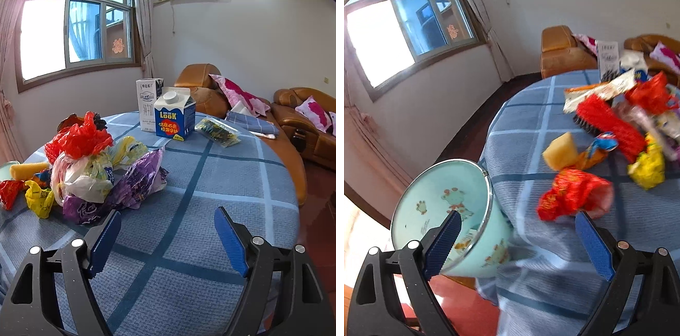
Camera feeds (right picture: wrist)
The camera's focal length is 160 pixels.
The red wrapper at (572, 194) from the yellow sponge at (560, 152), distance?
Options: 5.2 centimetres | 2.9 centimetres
5.2 centimetres
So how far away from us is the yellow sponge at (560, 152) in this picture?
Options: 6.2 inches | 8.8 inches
6.2 inches
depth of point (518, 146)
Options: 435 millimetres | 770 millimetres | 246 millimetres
246 millimetres
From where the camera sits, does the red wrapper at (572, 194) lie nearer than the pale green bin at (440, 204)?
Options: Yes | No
Yes
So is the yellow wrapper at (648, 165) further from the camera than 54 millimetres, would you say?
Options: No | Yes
Yes
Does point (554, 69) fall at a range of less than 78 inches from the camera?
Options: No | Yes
Yes
